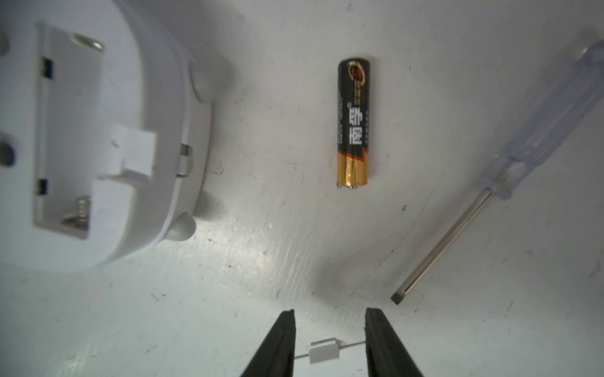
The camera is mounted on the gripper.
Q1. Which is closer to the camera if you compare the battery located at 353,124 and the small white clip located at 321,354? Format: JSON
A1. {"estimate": "battery"}

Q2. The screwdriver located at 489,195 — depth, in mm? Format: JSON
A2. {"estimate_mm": 107}

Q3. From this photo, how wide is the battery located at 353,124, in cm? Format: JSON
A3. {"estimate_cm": 1.3}

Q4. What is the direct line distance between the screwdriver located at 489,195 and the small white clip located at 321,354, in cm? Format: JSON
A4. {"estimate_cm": 12.0}

